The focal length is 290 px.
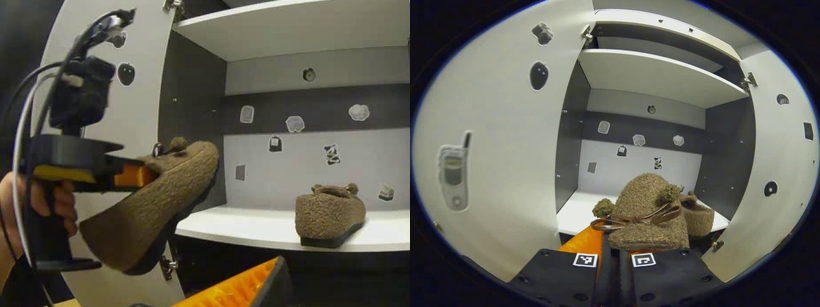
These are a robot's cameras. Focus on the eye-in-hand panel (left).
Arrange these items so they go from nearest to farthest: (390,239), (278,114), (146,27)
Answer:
(390,239) → (146,27) → (278,114)

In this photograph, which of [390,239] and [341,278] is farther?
[341,278]

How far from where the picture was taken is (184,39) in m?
0.64

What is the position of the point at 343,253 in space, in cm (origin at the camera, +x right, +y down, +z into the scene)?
(31.8, 30.1, 62.2)

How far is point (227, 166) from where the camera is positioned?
2.728 ft

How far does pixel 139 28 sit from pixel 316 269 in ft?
2.46

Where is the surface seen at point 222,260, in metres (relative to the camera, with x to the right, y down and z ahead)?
(0.021, 0.329, 0.751)

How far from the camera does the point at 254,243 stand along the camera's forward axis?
1.514ft

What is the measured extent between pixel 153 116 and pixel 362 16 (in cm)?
47.9

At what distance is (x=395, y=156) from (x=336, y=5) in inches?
16.79

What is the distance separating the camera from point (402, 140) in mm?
552

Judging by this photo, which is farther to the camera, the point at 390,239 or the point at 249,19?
the point at 249,19

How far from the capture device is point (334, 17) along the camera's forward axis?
0.47 meters

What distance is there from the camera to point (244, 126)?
2.625ft

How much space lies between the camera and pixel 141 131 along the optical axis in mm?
543

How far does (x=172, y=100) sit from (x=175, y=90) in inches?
1.14

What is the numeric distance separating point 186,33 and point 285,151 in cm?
42.4

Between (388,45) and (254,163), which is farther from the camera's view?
(254,163)

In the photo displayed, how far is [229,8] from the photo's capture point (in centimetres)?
77.7

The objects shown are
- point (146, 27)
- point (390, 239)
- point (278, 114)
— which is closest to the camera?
point (390, 239)

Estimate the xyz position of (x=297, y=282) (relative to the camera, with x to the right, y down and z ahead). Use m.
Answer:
(0.187, 0.366, 0.620)

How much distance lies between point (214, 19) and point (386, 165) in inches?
21.90

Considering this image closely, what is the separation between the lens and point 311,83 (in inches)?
27.14
